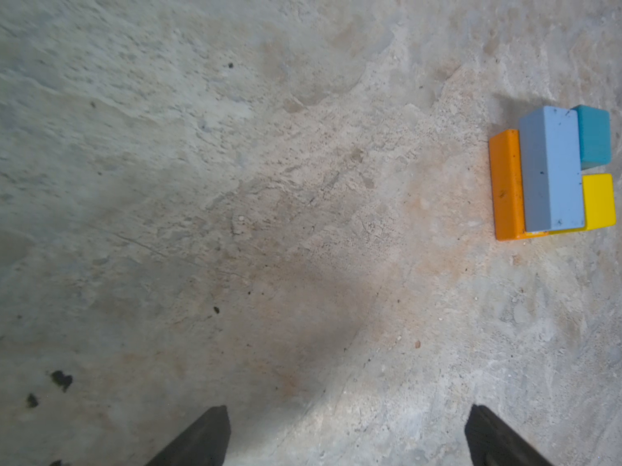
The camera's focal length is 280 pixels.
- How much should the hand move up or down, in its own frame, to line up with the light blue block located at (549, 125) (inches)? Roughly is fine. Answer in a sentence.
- In the gripper frame, the vertical correction needed to align with the light blue block located at (549, 125) is 3in up.
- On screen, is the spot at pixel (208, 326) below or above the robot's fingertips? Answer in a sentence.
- In the 2D image, the spot at pixel (208, 326) is above the robot's fingertips.
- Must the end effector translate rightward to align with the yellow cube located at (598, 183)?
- Yes.
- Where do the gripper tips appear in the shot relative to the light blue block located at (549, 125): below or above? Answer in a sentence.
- The gripper tips appear below the light blue block located at (549, 125) in the shot.
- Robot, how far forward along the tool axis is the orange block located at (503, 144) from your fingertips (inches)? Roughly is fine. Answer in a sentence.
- For the fingertips to be even with the orange block located at (503, 144), the arm must advance 4in.
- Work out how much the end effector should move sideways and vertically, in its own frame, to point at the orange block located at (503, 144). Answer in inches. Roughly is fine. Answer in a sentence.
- The sideways and vertical offset from the gripper's axis to the orange block located at (503, 144) is 4in to the right and 3in up.
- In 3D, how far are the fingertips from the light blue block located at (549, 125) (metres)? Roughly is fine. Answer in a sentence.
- The straight-line distance between the gripper tips and the light blue block located at (549, 125) is 0.17m.
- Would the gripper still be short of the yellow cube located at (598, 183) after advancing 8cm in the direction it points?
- Yes.
